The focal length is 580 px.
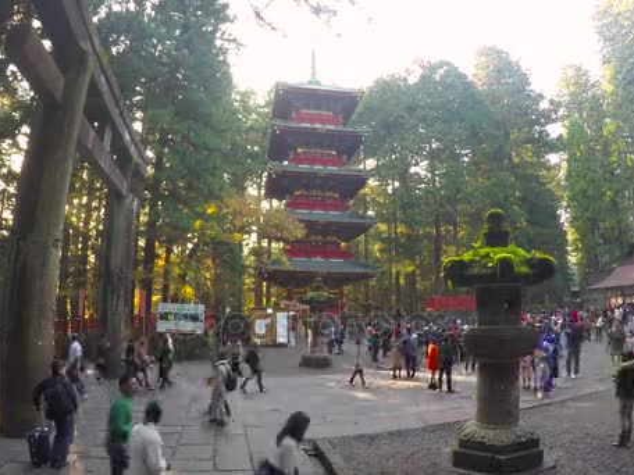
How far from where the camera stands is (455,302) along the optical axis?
31688 millimetres

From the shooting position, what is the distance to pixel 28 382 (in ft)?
26.8

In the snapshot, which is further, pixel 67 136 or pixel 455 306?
pixel 455 306

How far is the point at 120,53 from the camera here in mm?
20650

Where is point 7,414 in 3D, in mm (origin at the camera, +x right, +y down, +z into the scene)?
(-4349, 2492, 8096)

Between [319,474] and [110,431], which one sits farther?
[319,474]

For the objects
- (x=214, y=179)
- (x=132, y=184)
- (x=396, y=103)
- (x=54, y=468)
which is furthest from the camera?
(x=396, y=103)

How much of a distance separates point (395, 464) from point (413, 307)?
39.6 m

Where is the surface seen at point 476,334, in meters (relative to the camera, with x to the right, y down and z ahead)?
(1.98, 1.20, 7.22)

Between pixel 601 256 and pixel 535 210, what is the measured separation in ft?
25.5

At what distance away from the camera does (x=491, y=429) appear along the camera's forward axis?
23.1 feet

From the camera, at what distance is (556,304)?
41.6 metres

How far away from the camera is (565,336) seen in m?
18.2

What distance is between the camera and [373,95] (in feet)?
138

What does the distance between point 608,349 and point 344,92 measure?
844 inches

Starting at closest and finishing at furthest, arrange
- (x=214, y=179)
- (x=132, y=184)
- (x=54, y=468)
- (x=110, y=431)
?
(x=110, y=431)
(x=54, y=468)
(x=132, y=184)
(x=214, y=179)

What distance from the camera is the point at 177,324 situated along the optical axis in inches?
790

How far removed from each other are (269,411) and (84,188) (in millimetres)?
16546

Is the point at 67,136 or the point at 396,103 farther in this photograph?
the point at 396,103

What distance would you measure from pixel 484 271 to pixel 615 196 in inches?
1568

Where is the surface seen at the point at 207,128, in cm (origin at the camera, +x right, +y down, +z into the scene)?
(-440, -440, 2331)

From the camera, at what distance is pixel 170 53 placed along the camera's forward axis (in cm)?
2203

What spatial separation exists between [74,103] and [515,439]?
26.1ft
